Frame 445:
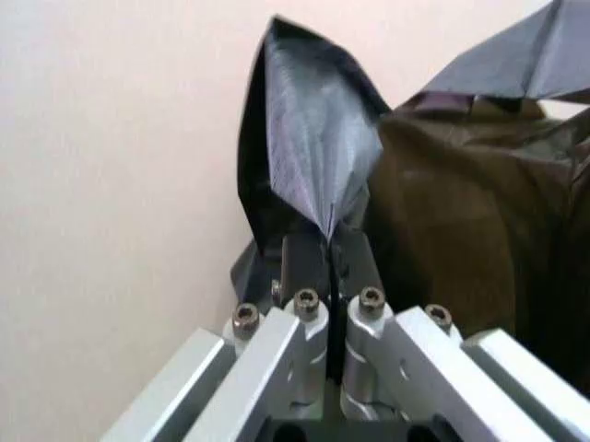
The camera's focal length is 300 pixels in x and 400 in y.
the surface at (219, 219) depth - 39.1 centimetres.
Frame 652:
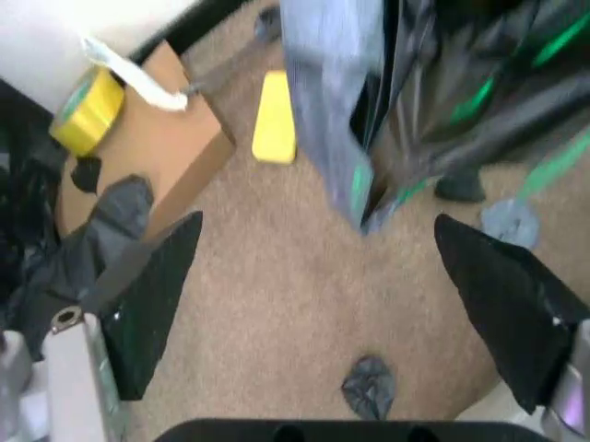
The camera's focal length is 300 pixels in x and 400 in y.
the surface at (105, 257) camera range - 42.7 centimetres.
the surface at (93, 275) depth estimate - 41.6 centimetres.
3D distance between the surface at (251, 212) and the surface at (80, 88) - 32.4 centimetres.
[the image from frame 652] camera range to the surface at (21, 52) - 44.8 centimetres.
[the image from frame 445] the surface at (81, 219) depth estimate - 32.7 centimetres.
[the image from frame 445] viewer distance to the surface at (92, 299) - 33.5 centimetres.
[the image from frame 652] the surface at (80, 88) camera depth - 48.4 centimetres.
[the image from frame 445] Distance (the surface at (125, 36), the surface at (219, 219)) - 19.1 centimetres.
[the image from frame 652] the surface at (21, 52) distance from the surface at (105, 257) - 27.5 centimetres.
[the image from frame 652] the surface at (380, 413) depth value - 36.8 centimetres.
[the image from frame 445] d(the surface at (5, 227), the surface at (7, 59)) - 12.6 centimetres.
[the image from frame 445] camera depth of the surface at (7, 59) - 29.2 centimetres.
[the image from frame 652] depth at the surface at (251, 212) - 47.3 centimetres.
